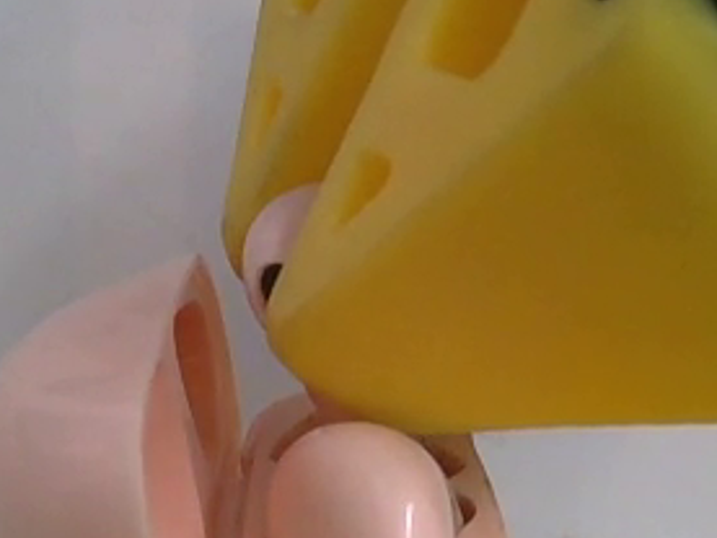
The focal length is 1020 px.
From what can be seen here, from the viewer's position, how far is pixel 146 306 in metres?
0.078

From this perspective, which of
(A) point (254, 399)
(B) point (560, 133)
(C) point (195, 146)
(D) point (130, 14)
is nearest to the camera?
(B) point (560, 133)

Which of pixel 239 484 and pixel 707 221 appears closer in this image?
pixel 707 221

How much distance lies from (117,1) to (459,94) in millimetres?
418

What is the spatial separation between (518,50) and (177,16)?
0.411 m

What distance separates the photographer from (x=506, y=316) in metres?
0.061

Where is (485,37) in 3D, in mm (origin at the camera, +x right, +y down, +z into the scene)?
(8, -15, 65)

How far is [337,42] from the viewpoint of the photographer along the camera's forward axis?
0.274 ft

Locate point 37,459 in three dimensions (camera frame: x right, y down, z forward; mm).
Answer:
(-20, 12, 63)

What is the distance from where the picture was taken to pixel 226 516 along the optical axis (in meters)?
0.078

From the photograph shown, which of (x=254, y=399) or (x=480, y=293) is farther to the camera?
(x=254, y=399)

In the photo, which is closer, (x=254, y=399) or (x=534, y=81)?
(x=534, y=81)

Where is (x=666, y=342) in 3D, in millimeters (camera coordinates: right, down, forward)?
(18, 4, 59)

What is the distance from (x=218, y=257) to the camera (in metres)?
0.307

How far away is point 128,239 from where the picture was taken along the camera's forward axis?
0.307 metres

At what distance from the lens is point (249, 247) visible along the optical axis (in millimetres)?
82

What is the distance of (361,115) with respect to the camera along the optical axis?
0.232ft

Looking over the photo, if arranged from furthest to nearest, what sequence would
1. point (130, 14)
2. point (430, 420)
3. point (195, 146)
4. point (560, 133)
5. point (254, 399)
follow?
point (130, 14), point (195, 146), point (254, 399), point (430, 420), point (560, 133)

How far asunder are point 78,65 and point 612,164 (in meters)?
0.372

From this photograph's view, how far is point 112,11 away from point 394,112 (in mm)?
402

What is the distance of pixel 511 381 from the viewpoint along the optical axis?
66 millimetres

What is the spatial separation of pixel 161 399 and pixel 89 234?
24.5 cm
